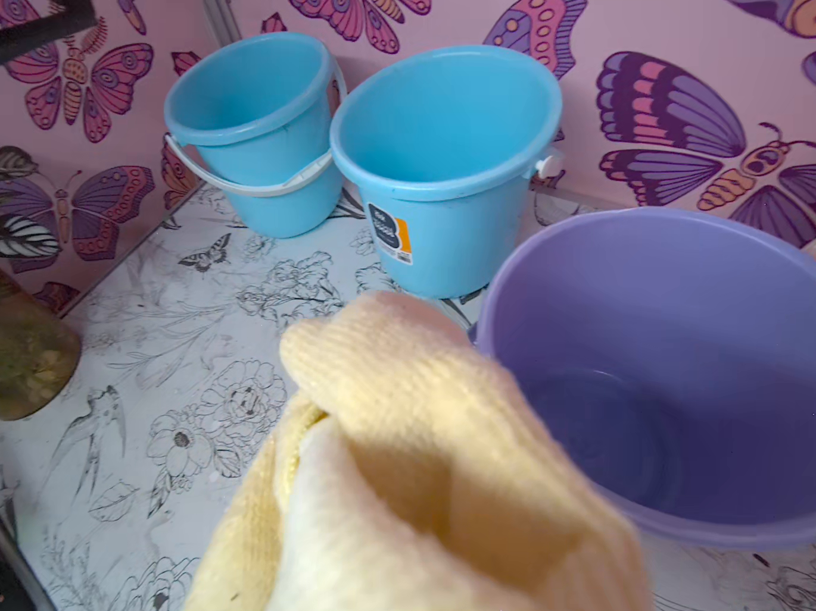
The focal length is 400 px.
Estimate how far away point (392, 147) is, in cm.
46.9
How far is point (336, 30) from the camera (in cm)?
61.0
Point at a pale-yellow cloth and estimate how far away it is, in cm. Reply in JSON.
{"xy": [389, 586], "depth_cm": 4.8}
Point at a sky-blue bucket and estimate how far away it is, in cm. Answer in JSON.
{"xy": [246, 105], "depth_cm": 57.6}
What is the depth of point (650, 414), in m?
0.36
